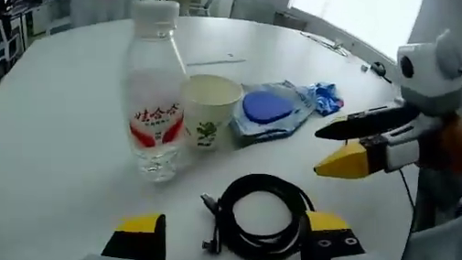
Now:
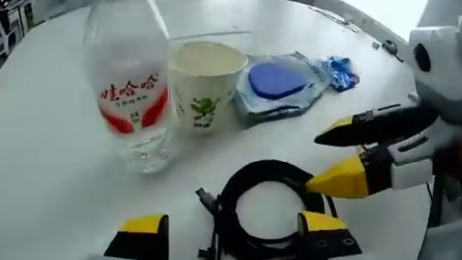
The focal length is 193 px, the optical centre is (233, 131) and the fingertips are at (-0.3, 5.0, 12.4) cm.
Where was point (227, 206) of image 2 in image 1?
[226, 208]
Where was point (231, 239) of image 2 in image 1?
[229, 235]
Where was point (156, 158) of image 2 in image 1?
[166, 170]
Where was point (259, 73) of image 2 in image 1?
[252, 101]
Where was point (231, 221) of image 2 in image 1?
[229, 219]
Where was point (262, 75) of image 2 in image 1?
[254, 102]
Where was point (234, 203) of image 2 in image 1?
[231, 207]
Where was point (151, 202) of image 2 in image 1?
[160, 205]
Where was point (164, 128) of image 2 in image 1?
[176, 145]
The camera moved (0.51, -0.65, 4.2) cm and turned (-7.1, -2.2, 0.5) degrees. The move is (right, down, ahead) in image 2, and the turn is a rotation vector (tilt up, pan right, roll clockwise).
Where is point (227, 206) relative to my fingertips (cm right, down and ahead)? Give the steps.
Match in image 1: (226, 208)
Lens distortion: too large to triangulate
Depth ≈ 14.9 cm
Right of the camera ≈ -0.5 cm
Down from the camera ≈ 6.1 cm
From the fingertips = (right, down, depth) - fingertips = (-0.5, 6.1, 14.9) - (-0.3, 5.0, 12.4) = (-0.2, 1.1, 2.5) cm
Between the fingers? no
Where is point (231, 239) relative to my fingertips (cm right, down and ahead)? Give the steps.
Match in image 1: (229, 235)
Lens distortion: large, but it mostly cancels out here
Without the rotation = (229, 235) rotated by (7.1, 2.2, -0.5) degrees = (237, 206)
Disparity in y = 206 - 239 = -33 px
Pixels from centre = 206 - 131 = 75 px
Depth = (focal length × move down - pixels from centre × move ahead) / disparity = (193 × (-0.65) - 75 × 4.2) / (-33) = (-125.45 - 315) / (-33) = -440.45 / (-33) = 13.3 cm
Right of the camera ≈ -0.1 cm
Down from the camera ≈ 8.4 cm
From the fingertips = (right, down, depth) - fingertips = (-0.1, 8.4, 13.3) - (-0.3, 5.0, 12.4) = (0.2, 3.4, 0.9) cm
Between the fingers? no
